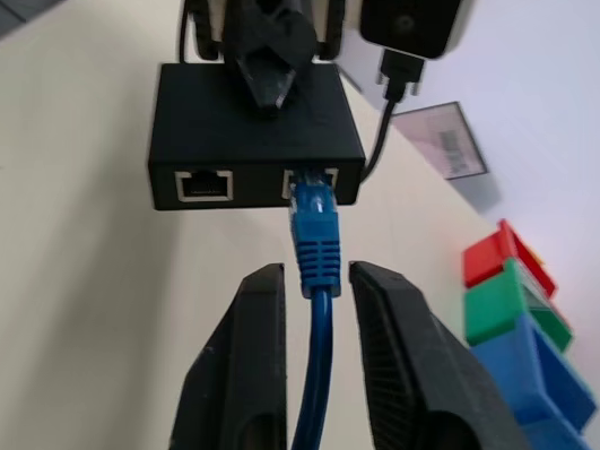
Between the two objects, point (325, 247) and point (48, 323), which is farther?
point (48, 323)

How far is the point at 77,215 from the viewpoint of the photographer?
0.243 m

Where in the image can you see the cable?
(315, 259)

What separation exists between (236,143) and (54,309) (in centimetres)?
14.2

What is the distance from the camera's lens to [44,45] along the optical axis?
295mm

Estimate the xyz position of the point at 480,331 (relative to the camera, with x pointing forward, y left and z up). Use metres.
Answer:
(0.527, -0.210, -0.125)

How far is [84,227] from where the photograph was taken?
0.795 ft

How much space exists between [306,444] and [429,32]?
0.160 metres

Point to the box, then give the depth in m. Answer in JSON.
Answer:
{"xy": [253, 133], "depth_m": 0.130}

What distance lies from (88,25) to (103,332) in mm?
253

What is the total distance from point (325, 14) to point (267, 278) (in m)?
0.119

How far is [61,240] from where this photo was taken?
228 mm

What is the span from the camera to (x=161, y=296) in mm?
255

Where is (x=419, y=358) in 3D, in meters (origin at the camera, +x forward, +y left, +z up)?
(0.065, -0.017, -0.020)

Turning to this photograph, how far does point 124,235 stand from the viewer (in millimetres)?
259

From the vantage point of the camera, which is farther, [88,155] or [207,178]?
[88,155]

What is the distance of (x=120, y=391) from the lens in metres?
0.207

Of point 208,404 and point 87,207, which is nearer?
point 208,404

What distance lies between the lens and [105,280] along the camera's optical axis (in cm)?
23.4
